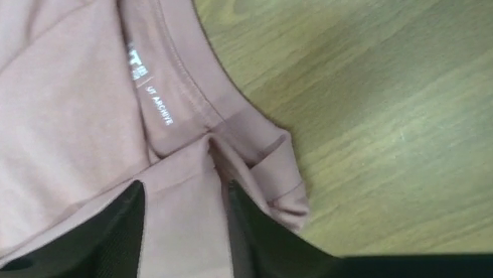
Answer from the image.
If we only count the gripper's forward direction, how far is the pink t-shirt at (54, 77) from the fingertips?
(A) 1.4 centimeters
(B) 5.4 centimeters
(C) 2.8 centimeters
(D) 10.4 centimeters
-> D
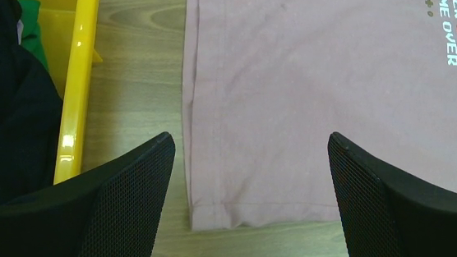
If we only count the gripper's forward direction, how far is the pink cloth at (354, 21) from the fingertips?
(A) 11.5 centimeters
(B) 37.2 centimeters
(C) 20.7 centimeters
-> C
